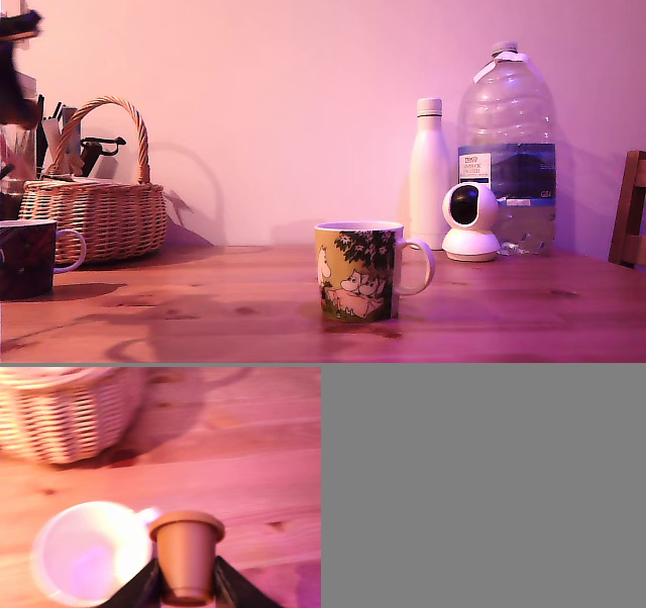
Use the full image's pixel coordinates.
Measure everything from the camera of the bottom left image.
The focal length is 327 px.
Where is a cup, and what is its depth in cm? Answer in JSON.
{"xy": [87, 552], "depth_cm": 31.3}
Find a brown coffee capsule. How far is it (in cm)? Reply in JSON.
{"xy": [186, 553], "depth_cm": 11.5}
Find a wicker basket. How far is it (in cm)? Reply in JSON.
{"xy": [49, 400], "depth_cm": 28.6}
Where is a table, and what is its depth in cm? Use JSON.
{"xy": [300, 464], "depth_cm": 40.7}
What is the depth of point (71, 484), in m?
0.367
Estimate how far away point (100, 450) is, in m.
0.366
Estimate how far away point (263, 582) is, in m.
0.322
